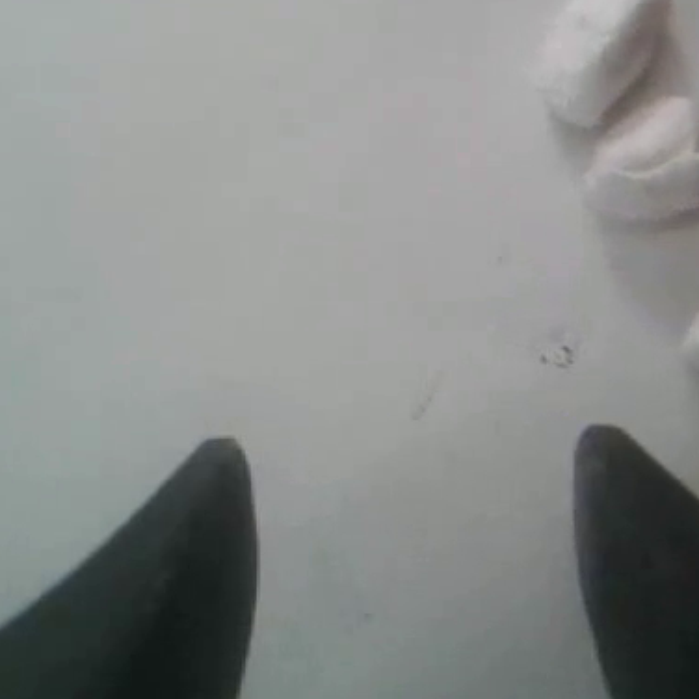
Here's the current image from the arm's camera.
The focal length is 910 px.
Q: Calculate the tool-frame translation, excluding approach, that aligns the gripper with the small white crumb at column 597, row 49. Give it in millimetres. Tell me briefly.
A: The move is 33 mm right and 53 mm up.
Q: Estimate how much forward motion is left before the fingertips draw even with the small white crumb at column 597, row 49. Give it in millimetres. Tell me briefly.
A: Close to 55 mm.
